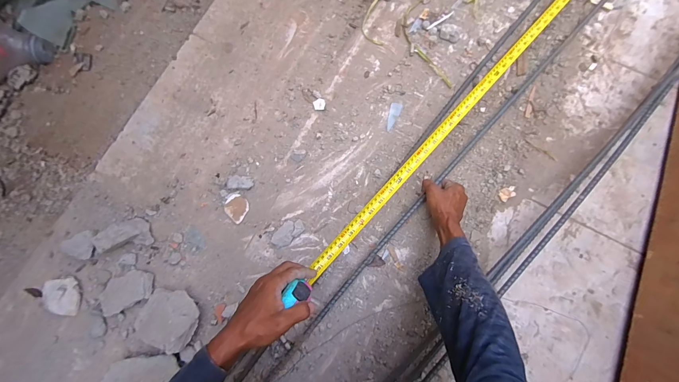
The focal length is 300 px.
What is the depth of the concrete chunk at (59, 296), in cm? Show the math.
Opposite edges: (42, 296), (81, 296)
Real size ≈ 8.0 cm
Apparent size = 81 − 42 = 39 px
Depth = focal length × real size / apparent size = 300 × 8.0 / 39 = 61.5 cm
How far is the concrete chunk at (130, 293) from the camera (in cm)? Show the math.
Opposite edges: (100, 303), (153, 276)
Real size ≈ 12.1 cm
Apparent size = √((153 − 100)² + (303 − 276)²) = 59 px
Depth = focal length × real size / apparent size = 300 × 12.1 / 59 = 61.5 cm
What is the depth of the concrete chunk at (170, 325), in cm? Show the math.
Opposite edges: (183, 290), (154, 347)
Real size ≈ 12.4 cm
Apparent size = √((183 − 154)² + (347 − 290)²) = 64 px
Depth = focal length × real size / apparent size = 300 × 12.4 / 64 = 58.1 cm
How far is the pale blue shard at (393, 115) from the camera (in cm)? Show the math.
Opposite edges: (398, 102), (386, 130)
Real size ≈ 6.8 cm
Apparent size = √((398 − 386)² + (130 − 102)²) = 30 px
Depth = focal length × real size / apparent size = 300 × 6.8 / 30 = 68.0 cm
